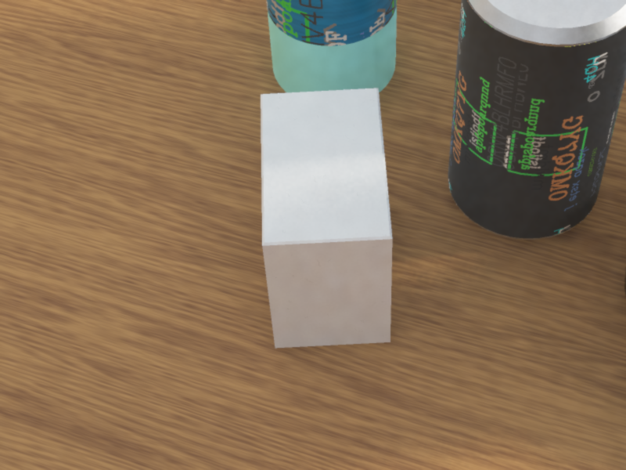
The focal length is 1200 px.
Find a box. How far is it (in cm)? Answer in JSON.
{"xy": [325, 218], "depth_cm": 43.7}
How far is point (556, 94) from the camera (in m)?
0.440
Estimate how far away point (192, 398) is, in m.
0.475
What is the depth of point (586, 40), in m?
0.420
